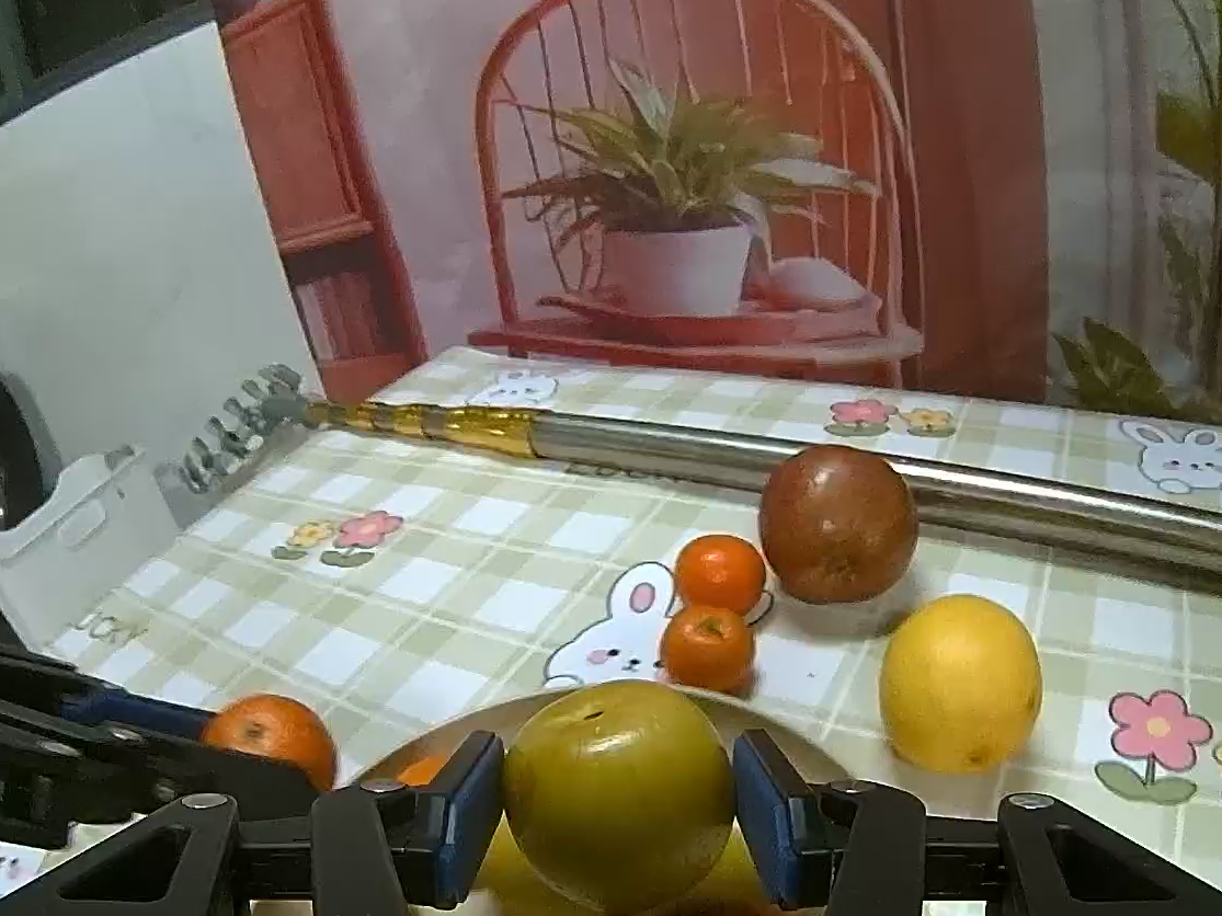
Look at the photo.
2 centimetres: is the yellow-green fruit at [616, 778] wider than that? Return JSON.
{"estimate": true}
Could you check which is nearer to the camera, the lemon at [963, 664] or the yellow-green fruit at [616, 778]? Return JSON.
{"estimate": "yellow-green fruit"}
